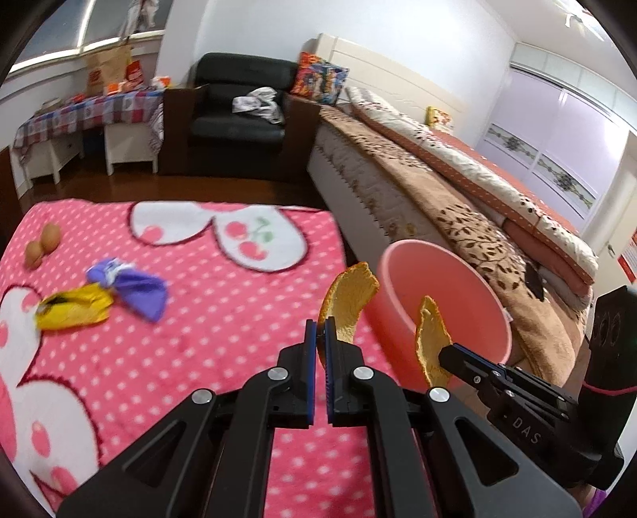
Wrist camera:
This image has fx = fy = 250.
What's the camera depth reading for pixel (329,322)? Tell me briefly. 11.5cm, roughly.
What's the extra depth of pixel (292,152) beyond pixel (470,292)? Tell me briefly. 99.6cm behind.
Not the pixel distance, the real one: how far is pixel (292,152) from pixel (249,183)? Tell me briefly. Close to 31.8cm.
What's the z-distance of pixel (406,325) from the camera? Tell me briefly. It's about 21.9cm away.
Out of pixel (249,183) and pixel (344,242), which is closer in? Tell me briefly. That would be pixel (344,242).
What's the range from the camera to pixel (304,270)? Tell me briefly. Somewhere near 28.3cm.
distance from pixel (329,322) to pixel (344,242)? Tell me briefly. ~102.4cm
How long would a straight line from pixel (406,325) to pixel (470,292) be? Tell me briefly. Around 21.1cm.
